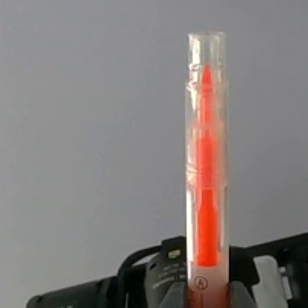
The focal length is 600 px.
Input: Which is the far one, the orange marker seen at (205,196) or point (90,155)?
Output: Point (90,155).
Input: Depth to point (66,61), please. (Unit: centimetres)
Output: ~72 centimetres.
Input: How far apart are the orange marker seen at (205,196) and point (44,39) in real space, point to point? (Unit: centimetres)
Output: ~61 centimetres.
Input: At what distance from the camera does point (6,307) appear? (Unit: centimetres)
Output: ~89 centimetres.
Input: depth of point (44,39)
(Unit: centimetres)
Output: ~71 centimetres.
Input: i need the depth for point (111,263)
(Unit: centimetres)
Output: ~83 centimetres.
